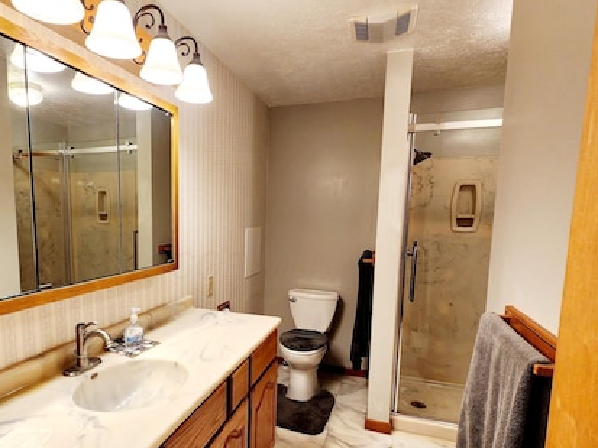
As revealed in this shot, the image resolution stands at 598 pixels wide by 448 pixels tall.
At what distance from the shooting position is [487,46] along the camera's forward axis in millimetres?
2377

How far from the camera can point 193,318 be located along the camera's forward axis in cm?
178

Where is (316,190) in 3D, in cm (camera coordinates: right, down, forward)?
(11, -27, 325)

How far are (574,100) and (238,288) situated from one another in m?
2.14

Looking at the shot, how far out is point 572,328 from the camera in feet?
2.13

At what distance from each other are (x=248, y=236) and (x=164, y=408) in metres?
2.00

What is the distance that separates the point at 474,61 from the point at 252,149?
1500 millimetres

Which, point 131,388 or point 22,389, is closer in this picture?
point 22,389

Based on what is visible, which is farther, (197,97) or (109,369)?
(197,97)

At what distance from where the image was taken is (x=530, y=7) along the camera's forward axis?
142 centimetres

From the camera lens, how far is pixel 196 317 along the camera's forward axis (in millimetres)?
1803

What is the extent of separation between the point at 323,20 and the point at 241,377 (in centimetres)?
172

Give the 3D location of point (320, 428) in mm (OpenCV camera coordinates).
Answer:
(128, 1331, 2300)

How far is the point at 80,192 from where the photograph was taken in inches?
49.0

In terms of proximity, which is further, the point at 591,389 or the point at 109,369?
the point at 109,369

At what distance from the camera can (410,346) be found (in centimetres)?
301

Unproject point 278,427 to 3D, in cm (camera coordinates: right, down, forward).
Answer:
(-14, 133, 228)

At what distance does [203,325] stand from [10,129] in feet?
3.59

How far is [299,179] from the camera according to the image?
328 centimetres

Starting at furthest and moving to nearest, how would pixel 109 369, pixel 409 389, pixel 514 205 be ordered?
pixel 409 389 → pixel 514 205 → pixel 109 369

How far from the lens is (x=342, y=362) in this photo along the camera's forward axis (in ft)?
10.6

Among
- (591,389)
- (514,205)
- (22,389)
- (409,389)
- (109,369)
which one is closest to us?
(591,389)

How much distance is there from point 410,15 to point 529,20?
2.24ft
